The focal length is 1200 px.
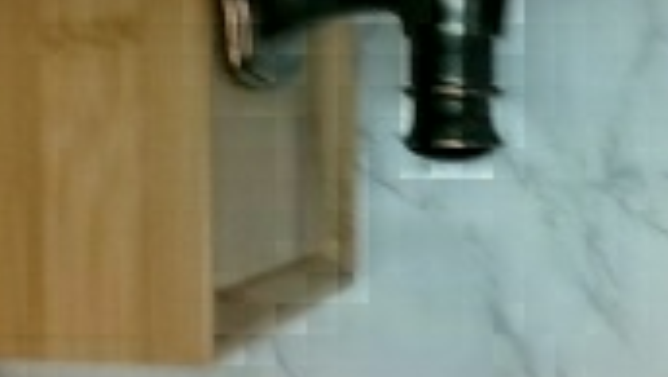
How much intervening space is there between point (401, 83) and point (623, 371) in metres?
0.111

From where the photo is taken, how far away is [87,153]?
10.15 inches

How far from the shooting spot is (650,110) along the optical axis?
13.88 inches

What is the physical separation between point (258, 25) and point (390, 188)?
112 millimetres

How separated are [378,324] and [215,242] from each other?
0.430 ft

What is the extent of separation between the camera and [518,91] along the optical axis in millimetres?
362

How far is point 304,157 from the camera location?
13.00 inches

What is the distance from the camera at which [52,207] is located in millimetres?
261

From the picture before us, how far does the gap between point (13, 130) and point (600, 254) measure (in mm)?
180

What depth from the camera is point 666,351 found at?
357 millimetres

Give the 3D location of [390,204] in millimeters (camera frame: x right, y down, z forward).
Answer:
(18, 5, 375)

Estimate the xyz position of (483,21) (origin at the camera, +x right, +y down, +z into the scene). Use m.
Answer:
(0.034, -0.039, 0.274)

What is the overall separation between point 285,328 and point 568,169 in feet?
0.337

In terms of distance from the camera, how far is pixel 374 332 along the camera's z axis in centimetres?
37.9

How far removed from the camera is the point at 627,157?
1.166 feet

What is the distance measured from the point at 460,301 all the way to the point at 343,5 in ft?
0.404

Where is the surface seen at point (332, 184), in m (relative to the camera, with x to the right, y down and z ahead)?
(-0.001, -0.001, 0.357)

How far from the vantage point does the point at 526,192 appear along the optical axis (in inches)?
14.33
